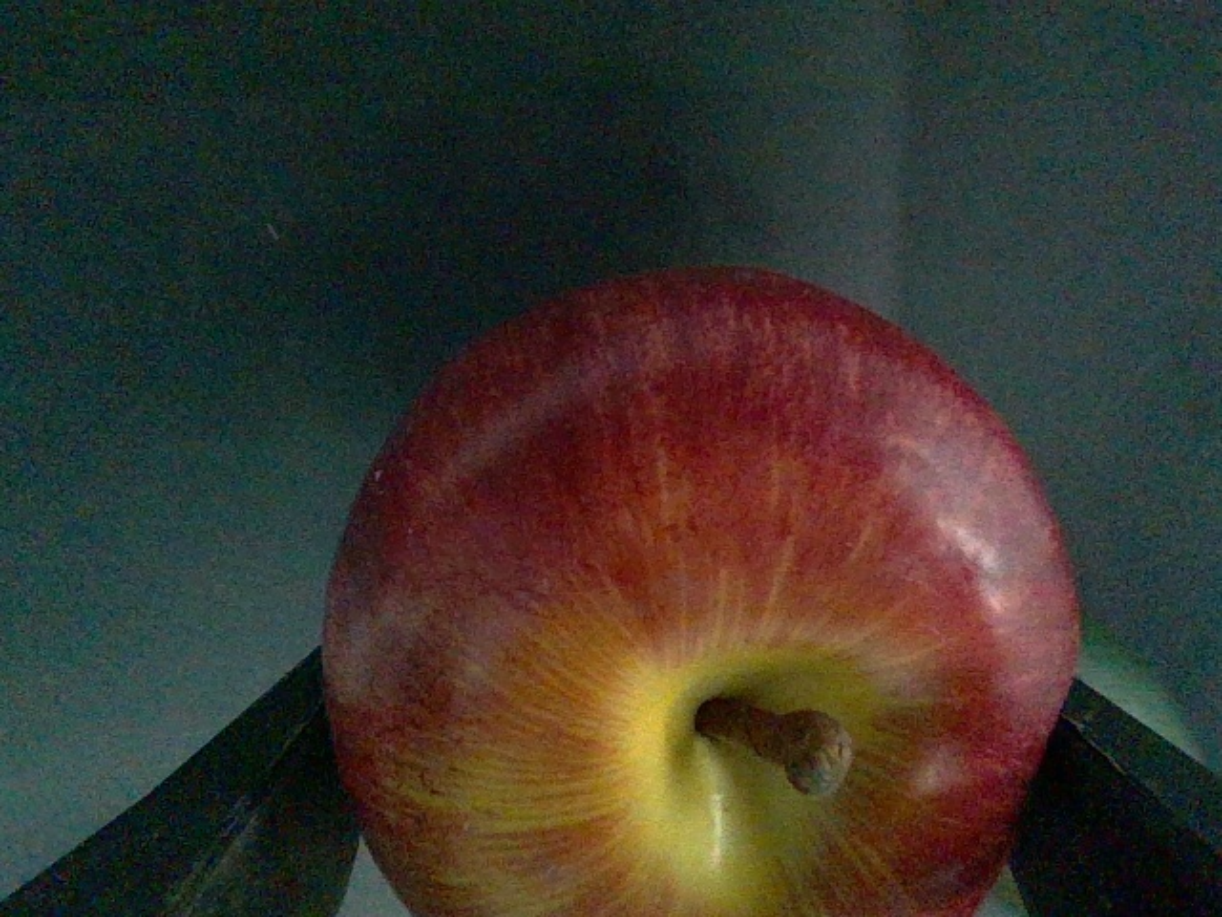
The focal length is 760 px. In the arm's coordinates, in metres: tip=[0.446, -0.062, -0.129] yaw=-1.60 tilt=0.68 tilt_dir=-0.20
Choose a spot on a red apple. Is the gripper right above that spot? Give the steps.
Red apple: at (697, 614)
Where the gripper would land: (670, 638)
Gap right in the image ≈ -0.006 m, ignoring height (the point only appears right of the landing spot because of the viewpoint)
Gap up in the image ≈ 0.005 m
Image right, in the arm's axes = (cos(yaw), sin(yaw)) = (cos(-1.60), sin(-1.60)) = (-0.029, -1.000)
Image up, in the arm's axes = (-sin(yaw), cos(yaw)) = (1.000, -0.029)
Move = gap right × image right + gap up × image up = -0.006 × (-0.029, -1.000) + 0.005 × (1.000, -0.029) = (0.005, 0.006) m
Goal = tip + move = (0.446, -0.062) + (0.005, 0.006) = (0.451, -0.056) m
Distance to move = √(0.005² + 0.006²) = 0.008 m
Lined up (within 0.02 m)? 0.008 < 0.02, so yes
